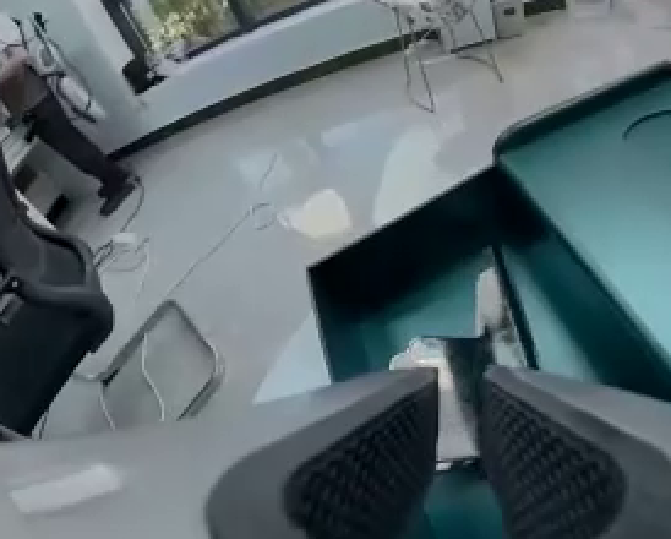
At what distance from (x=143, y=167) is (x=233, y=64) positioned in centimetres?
101.9

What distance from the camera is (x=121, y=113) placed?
2.647 metres

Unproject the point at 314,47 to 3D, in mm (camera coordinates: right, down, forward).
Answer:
(-205, -1375, 2116)

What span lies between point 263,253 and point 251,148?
85.5 centimetres

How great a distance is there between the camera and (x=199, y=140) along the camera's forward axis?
96.60 inches

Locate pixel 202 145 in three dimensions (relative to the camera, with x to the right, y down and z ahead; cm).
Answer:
(-90.5, -76.6, 239.4)

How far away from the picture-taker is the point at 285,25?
204.7cm

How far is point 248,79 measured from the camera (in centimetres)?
234.0

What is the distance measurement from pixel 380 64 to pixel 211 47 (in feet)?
4.099

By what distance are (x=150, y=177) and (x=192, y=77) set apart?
72.4 centimetres

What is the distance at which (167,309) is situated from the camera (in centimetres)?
156.6

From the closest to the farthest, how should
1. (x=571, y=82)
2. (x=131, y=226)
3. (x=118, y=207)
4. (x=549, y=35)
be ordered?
(x=571, y=82) < (x=549, y=35) < (x=131, y=226) < (x=118, y=207)

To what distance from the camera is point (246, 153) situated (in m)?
2.031

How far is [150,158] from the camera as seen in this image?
273.7 centimetres

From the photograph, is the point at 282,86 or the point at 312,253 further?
the point at 282,86

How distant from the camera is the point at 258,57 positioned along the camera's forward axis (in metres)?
2.210

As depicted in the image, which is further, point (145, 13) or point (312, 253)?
point (145, 13)

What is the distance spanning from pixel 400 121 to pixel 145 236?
1.468 m

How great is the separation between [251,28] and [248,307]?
77.65 inches

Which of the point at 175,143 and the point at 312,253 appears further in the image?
the point at 175,143

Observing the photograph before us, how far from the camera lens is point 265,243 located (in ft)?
4.926

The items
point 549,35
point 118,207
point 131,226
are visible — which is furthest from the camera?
point 118,207

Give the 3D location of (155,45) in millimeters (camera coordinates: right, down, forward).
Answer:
(-1423, -1522, 2419)
